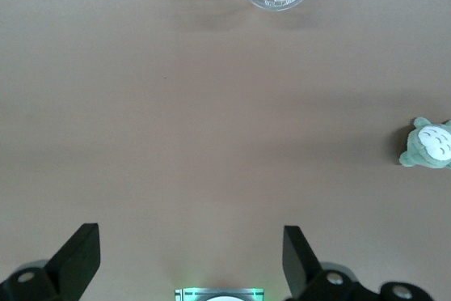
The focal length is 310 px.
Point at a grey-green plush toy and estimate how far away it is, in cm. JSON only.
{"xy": [435, 144], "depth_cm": 52.3}
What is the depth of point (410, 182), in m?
0.592
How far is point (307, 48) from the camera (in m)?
0.529
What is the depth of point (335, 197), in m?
0.601
